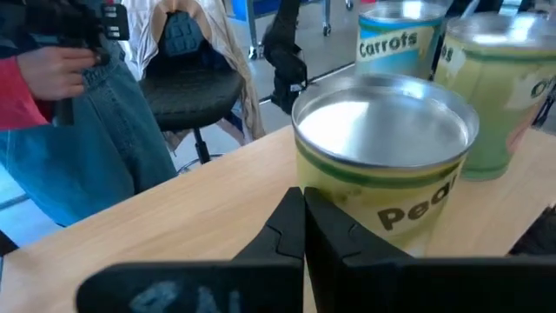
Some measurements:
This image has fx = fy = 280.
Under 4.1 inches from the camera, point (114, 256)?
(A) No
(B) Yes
A
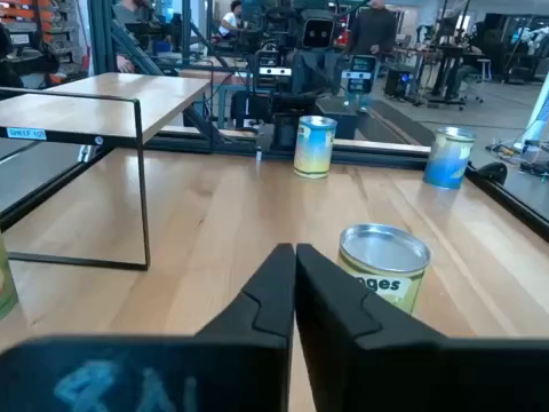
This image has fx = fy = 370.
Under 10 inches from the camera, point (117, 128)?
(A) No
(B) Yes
A
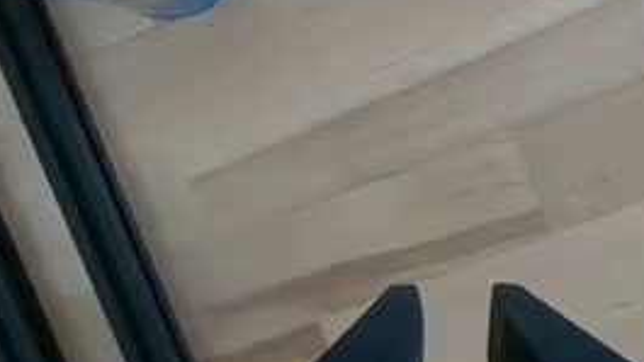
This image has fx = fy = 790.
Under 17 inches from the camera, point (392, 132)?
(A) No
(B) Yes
B
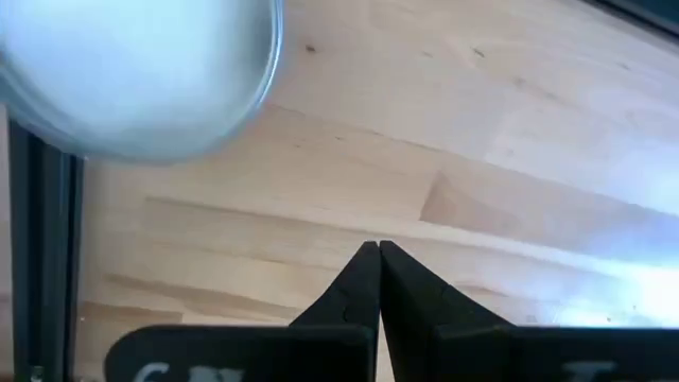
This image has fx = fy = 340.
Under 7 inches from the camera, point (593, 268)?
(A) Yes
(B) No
B
